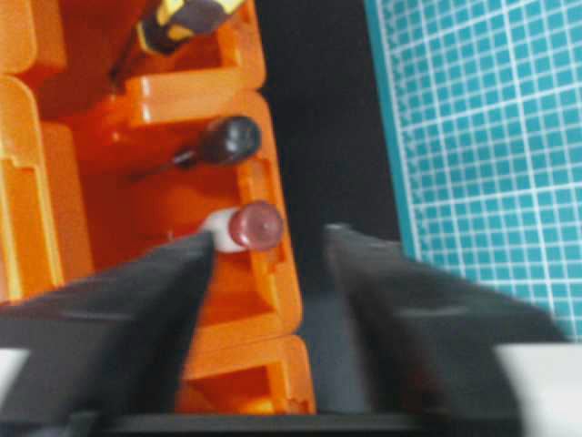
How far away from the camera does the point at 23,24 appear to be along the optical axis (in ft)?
0.62

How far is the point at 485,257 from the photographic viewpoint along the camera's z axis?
337mm

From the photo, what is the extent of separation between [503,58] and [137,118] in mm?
205

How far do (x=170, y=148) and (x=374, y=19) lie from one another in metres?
0.18

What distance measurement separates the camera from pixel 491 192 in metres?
0.33

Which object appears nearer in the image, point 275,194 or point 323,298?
point 275,194

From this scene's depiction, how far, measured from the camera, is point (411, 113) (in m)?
0.36

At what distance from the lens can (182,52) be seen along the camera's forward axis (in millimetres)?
289

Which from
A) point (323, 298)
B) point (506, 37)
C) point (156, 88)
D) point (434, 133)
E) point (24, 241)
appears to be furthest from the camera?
point (323, 298)

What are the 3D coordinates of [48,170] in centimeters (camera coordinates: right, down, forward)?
(-8.0, -1.5, 20.1)

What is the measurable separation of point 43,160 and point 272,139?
0.10 meters

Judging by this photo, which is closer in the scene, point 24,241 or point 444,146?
point 24,241

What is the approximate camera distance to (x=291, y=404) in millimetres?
248

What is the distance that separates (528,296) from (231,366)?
0.18 m

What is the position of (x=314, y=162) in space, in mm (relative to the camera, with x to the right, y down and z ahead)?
(25, -39, 428)

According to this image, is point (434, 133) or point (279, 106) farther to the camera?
point (279, 106)

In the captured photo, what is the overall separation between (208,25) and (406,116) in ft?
0.57

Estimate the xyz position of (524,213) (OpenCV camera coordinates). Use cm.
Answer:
(13.4, -0.1, 31.7)

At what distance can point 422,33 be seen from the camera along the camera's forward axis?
1.156 ft

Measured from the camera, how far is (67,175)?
0.693ft

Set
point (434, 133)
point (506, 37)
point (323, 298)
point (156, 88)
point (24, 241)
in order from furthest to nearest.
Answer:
point (323, 298) → point (434, 133) → point (506, 37) → point (156, 88) → point (24, 241)

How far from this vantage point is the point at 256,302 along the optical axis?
0.828 ft

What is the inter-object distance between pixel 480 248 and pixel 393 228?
6.2cm
